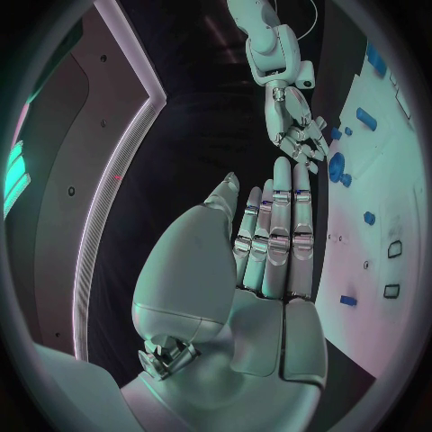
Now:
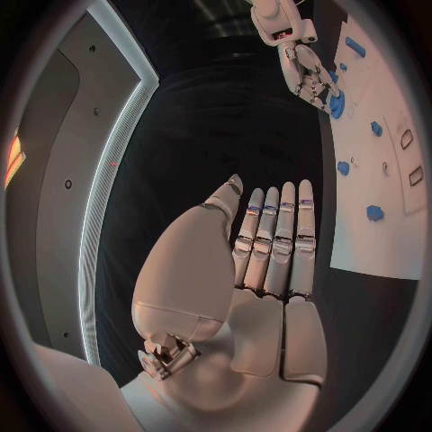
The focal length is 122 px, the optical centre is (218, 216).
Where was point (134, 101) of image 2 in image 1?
[141, 116]
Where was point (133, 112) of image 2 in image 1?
[140, 127]
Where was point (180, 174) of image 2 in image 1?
[181, 201]
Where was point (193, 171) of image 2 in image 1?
[193, 201]
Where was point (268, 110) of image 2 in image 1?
[270, 145]
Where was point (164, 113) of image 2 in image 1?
[169, 134]
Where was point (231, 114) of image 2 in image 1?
[234, 146]
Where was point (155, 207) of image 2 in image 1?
[155, 230]
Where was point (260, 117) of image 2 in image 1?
[262, 152]
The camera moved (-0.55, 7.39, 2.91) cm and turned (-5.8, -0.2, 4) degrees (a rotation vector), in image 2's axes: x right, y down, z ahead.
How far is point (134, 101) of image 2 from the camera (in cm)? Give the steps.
Match in image 1: (141, 116)
Lens distortion: too large to triangulate
Depth by eye ≈ 92.0 cm
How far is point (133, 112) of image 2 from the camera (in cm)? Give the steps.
Match in image 1: (140, 127)
Lens distortion: too large to triangulate
Depth by eye ≈ 96.5 cm
